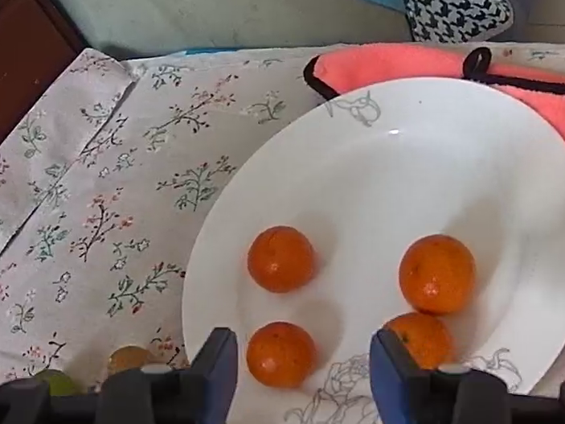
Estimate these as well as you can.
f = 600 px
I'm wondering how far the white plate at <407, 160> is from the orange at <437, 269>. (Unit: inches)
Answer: roughly 3.5 in
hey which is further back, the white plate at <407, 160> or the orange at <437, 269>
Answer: Looks like the white plate.
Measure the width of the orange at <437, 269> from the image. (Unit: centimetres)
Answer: 3.1 cm wide.
